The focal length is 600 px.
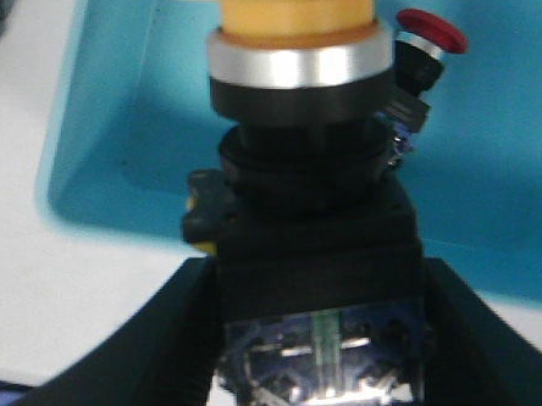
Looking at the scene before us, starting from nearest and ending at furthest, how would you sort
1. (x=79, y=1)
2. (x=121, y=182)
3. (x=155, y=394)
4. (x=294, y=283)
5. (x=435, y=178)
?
1. (x=155, y=394)
2. (x=294, y=283)
3. (x=79, y=1)
4. (x=121, y=182)
5. (x=435, y=178)

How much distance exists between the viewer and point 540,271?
27.5 centimetres

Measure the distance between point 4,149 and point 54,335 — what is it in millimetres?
94

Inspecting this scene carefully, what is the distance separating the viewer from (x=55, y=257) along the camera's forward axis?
0.31 meters

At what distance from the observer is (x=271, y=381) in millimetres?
103

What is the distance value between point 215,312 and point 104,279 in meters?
0.22

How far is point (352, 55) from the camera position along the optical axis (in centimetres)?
8.6

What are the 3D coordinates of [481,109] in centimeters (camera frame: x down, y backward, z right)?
(-5.1, -31.8, 11.4)

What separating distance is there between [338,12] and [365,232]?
0.112ft

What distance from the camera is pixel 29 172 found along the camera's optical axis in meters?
0.30

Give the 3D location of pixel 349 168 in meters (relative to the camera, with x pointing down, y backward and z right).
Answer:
(-0.005, -0.094, 0.012)

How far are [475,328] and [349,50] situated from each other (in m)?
0.04

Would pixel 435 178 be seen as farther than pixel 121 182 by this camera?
Yes

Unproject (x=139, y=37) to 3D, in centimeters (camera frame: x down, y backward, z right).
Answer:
(-8.0, -29.0, -6.3)

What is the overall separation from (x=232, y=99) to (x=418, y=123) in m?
0.20

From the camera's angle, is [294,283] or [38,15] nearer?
[294,283]

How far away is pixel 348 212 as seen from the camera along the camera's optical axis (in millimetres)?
97

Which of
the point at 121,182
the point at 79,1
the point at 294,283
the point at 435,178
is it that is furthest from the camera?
the point at 435,178

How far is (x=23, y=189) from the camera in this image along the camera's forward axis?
30.2cm

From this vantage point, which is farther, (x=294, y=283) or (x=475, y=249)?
(x=475, y=249)

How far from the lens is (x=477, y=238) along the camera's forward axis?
31.9 centimetres

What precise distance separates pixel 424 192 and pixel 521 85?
3.18 inches

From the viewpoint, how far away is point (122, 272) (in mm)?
311
